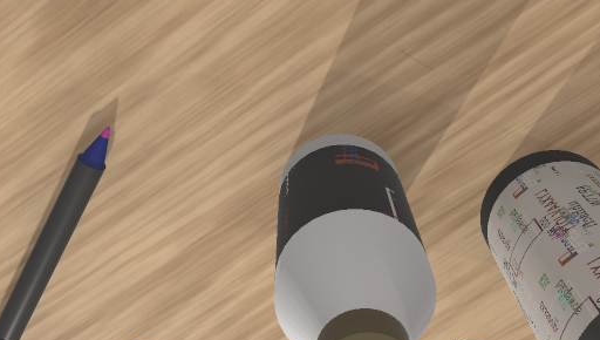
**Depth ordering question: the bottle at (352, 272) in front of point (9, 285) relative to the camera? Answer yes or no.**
yes

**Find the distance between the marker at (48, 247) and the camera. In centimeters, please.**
34.8

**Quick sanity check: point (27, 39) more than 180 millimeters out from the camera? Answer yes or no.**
yes

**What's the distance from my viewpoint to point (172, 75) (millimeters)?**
332

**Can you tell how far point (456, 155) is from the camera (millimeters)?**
347

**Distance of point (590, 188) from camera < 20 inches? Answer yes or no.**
yes

